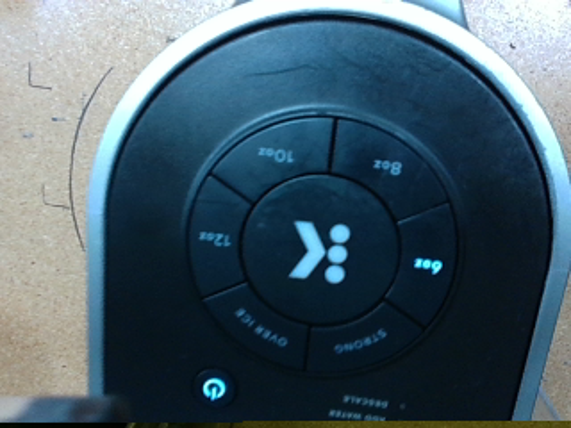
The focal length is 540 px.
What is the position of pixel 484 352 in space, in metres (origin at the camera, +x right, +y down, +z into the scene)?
(0.048, 0.035, 0.138)

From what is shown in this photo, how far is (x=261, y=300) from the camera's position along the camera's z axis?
0.139 m

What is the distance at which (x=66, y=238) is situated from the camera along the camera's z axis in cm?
48.0

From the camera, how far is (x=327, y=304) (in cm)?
13.7

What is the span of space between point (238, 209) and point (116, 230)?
0.032 metres

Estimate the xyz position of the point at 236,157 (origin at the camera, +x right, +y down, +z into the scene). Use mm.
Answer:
(-14, -13, 130)

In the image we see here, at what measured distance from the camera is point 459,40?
0.392 ft

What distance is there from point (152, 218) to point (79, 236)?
0.374 metres

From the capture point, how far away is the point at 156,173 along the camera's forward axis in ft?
0.438

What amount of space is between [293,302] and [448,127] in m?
0.056

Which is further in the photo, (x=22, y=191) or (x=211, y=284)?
(x=22, y=191)

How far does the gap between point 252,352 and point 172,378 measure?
0.95 inches

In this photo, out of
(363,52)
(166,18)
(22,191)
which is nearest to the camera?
(363,52)

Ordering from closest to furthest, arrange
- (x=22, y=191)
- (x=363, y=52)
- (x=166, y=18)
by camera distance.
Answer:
(x=363, y=52) < (x=166, y=18) < (x=22, y=191)

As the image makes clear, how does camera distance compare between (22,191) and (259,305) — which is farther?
(22,191)

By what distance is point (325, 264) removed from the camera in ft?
0.441

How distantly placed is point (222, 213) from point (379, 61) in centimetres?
5.1

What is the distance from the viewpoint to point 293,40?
0.122 meters

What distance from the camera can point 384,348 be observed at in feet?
0.457

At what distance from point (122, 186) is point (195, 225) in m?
0.020

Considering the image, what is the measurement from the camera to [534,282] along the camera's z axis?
0.432ft

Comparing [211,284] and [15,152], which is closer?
[211,284]

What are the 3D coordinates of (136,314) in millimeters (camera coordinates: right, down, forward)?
(-42, 27, 145)
